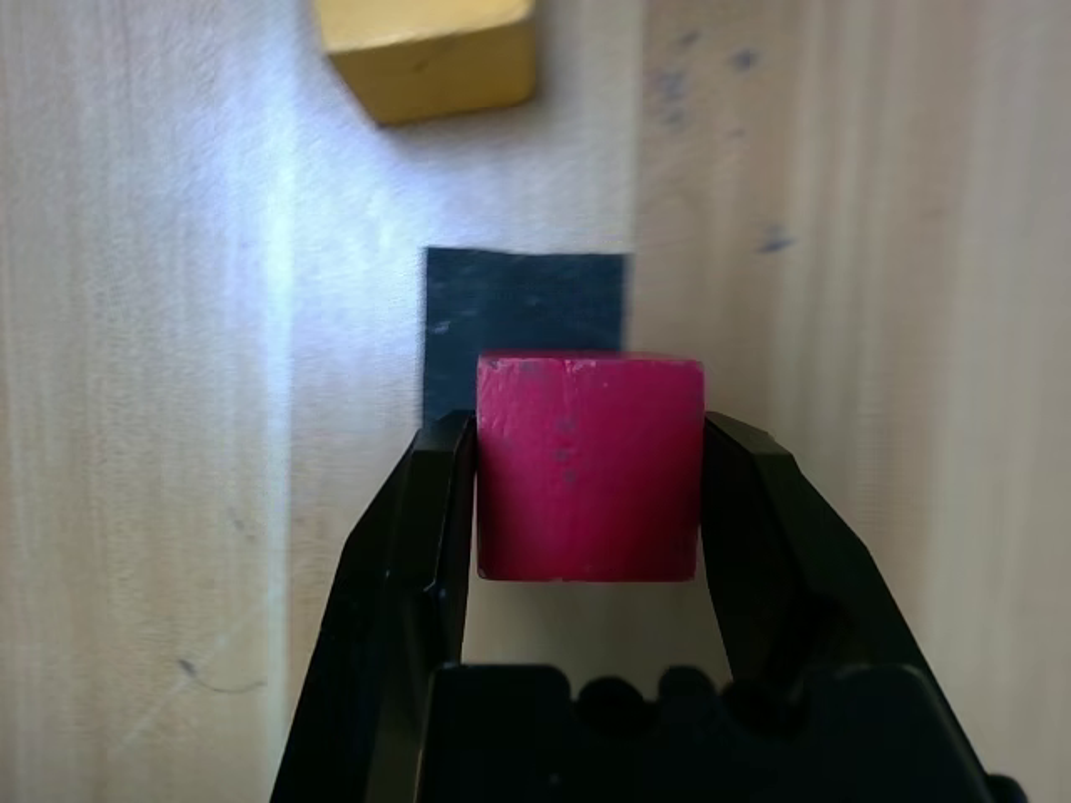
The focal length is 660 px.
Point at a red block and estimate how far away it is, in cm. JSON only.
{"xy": [589, 439], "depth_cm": 12.2}
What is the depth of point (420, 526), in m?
0.09
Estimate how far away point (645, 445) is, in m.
0.12
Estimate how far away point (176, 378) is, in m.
0.16
